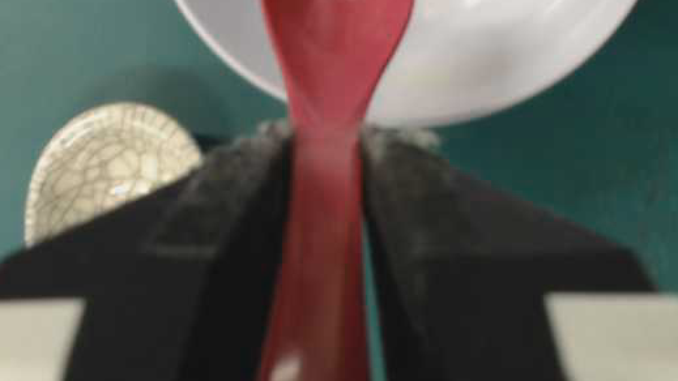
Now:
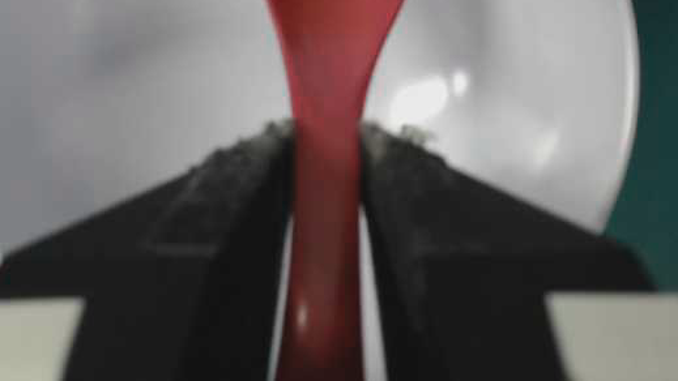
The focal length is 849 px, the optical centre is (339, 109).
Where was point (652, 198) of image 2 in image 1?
[670, 52]
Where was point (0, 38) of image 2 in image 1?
out of view
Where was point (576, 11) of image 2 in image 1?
out of view
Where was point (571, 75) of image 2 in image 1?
out of view
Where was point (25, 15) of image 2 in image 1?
out of view
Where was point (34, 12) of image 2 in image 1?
out of view
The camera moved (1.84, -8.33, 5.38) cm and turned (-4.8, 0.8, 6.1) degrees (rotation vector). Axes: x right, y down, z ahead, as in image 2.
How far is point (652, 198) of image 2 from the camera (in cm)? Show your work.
Match in image 1: (670, 52)
Lens distortion: small
With the camera's turn undone = (670, 52) rotated by (4.8, -0.8, -6.1) degrees = (648, -54)
Shift in y = -54 - 198 = -252 px
Pixels from centre = -54 - 109 = -163 px
Depth = (focal length × move down - pixels from centre × move ahead) / shift = (849 × (-8.33) - (-163) × 5.38) / (-252) = (-7072.17 - (-876.94)) / (-252) = -6195.23 / (-252) = 24.6 cm
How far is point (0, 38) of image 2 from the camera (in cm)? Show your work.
Match in image 1: out of view, so can't triangulate
Estimated depth ≈ 19.7 cm
